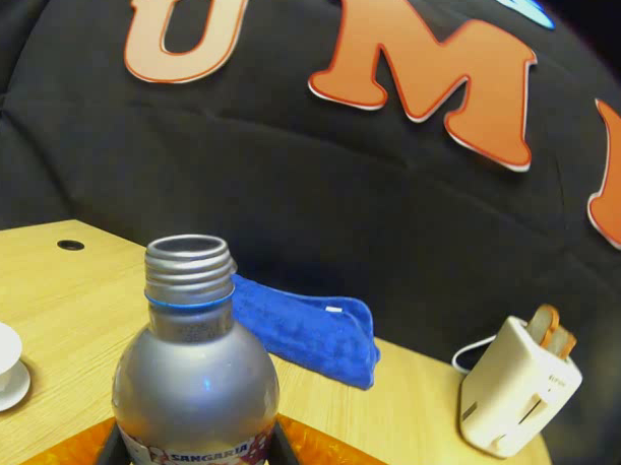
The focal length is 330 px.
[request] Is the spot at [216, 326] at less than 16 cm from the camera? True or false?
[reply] True
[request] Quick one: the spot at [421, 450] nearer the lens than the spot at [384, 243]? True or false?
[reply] True
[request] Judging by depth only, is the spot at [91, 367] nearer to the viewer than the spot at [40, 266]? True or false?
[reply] True
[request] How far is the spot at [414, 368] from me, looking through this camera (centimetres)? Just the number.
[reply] 48
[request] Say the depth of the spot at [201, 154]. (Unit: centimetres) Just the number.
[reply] 51
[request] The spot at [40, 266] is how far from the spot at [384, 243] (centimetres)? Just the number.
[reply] 56
